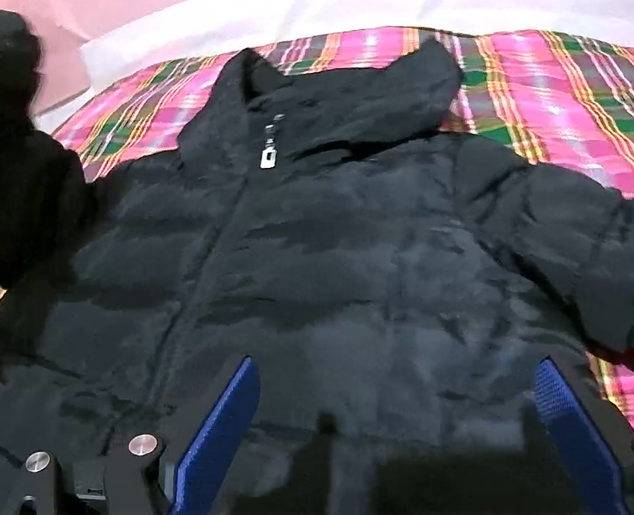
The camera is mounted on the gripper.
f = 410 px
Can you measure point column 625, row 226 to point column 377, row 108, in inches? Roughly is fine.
9
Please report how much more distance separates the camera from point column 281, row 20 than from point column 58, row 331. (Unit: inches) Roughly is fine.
19
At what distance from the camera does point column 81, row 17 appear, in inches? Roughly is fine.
32
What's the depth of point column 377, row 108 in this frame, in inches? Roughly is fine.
13
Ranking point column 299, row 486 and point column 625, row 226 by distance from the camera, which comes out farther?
point column 625, row 226
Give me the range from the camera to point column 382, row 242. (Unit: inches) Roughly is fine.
10
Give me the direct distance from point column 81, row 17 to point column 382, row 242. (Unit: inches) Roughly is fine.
43
